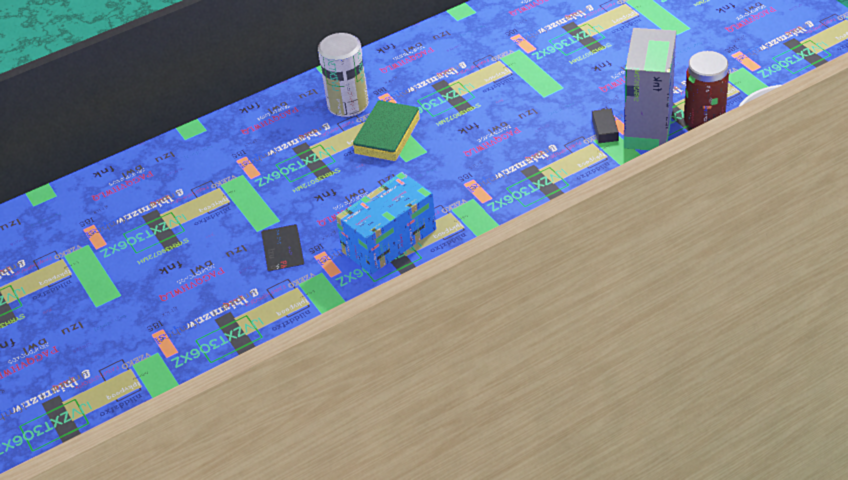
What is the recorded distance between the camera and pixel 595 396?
1.688 m

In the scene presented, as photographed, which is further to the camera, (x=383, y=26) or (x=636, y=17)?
(x=383, y=26)

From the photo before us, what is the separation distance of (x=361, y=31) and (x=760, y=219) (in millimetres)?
1098

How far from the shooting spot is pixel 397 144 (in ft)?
7.113

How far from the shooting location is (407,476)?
62.01 inches

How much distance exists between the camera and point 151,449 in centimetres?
132.2

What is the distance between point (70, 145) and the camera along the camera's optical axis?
237.0 centimetres

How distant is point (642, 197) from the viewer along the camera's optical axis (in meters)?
1.503

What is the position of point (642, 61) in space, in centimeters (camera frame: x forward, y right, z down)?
(205.6, 31.5, -25.8)

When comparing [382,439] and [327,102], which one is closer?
[382,439]

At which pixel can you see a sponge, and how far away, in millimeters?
(386, 130), 2193 millimeters

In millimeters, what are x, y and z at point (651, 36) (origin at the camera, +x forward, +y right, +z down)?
(2096, 335, -299)

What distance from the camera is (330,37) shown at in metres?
2.210

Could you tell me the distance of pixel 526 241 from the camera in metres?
1.441

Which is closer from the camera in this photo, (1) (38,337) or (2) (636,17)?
(1) (38,337)

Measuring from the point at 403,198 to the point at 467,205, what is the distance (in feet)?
0.416

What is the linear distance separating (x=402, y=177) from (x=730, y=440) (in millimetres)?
585

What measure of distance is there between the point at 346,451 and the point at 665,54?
87.0 cm
